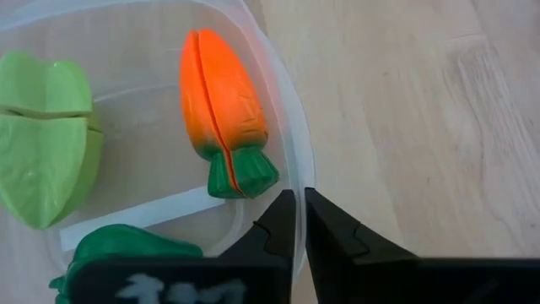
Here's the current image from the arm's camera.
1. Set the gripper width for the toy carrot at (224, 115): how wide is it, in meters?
about 0.03 m
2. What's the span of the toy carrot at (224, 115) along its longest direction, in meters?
about 0.08 m
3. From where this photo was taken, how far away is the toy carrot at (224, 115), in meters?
about 0.12 m
